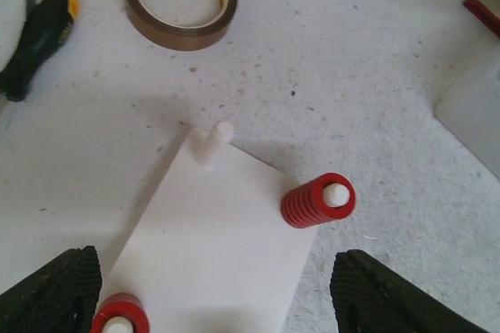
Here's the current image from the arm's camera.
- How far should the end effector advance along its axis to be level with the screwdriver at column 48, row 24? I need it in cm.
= 19.7
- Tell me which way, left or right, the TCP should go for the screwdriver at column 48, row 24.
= left
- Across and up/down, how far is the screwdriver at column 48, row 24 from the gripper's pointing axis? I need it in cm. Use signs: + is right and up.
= -12.7, 4.2
